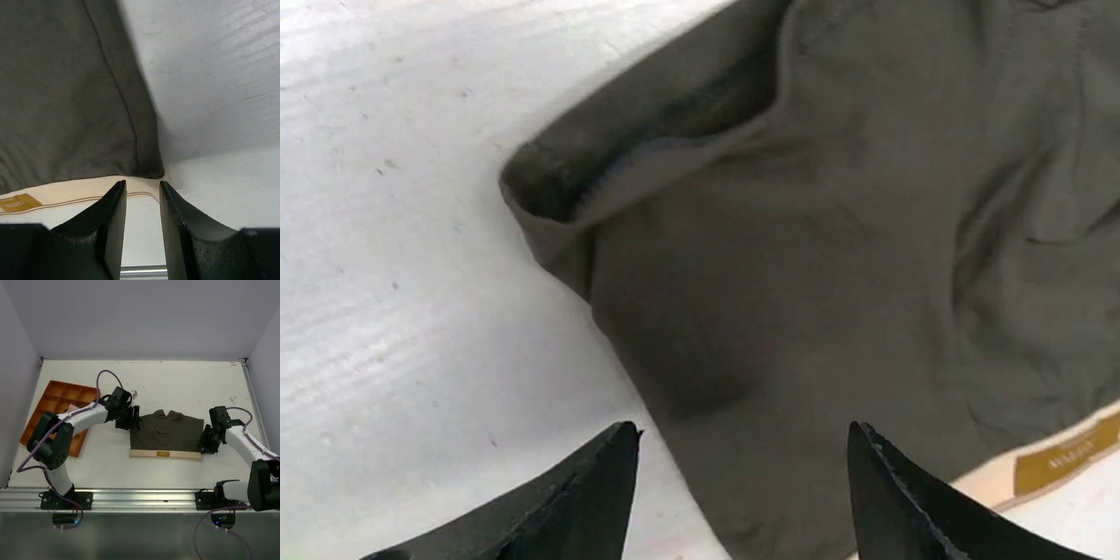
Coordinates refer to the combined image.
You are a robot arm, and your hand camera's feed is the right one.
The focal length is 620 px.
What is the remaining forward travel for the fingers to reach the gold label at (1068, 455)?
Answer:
5.3cm ahead.
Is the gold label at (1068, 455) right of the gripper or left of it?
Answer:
Right, no doubt.
